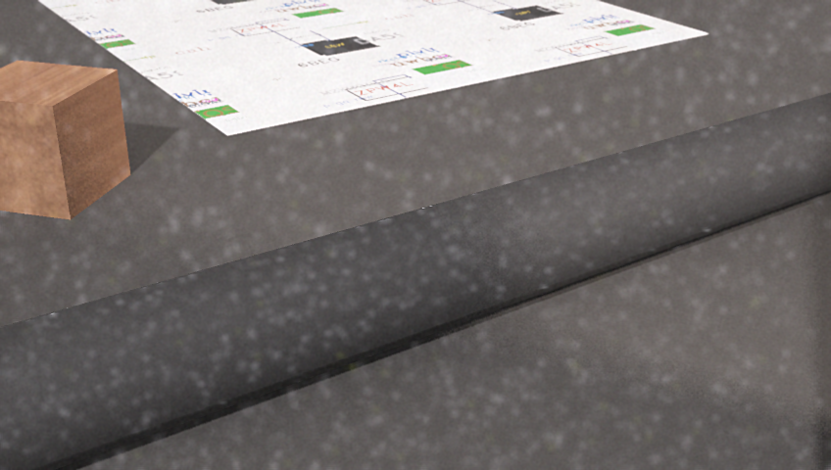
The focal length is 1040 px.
Which one is more distant from the lens: the point at x=211, y=446 or the point at x=465, y=183? Answer: the point at x=465, y=183
Of the point at x=181, y=0 and the block near x=59, y=137, which lies nearer to the camera? Answer: the block near x=59, y=137
Please determine whether the point at x=792, y=53 is closer to the camera than the point at x=359, y=210. Answer yes or no. Answer: no
Estimate the true distance between the point at x=359, y=210 and the block near x=59, y=137. Round it. Answer: Straight line: 8 centimetres.
Which is more close to camera, the point at x=370, y=210 or the point at x=88, y=410? Answer: the point at x=88, y=410
Judging from the image, how far is the point at x=370, y=210 from the point at x=465, y=183? Round it. Answer: Best guess: 3 centimetres.
